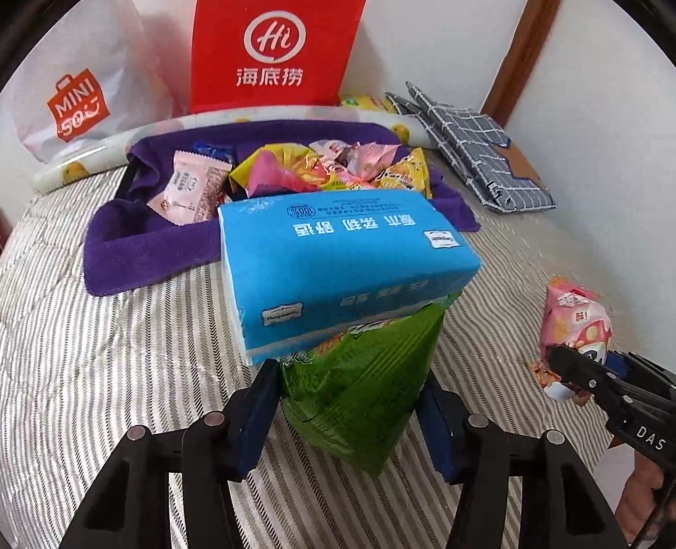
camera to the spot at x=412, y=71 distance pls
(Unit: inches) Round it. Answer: It's 18 inches away.
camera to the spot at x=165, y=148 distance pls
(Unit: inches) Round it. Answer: It's 11 inches away.
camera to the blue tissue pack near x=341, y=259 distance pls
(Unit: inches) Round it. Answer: It's 5 inches away.
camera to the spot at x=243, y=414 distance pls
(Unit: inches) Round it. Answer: It's 3 inches away.
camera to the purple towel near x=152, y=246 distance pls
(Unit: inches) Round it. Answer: It's 6 inches away.
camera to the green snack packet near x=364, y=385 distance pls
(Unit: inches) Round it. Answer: It's 3 inches away.
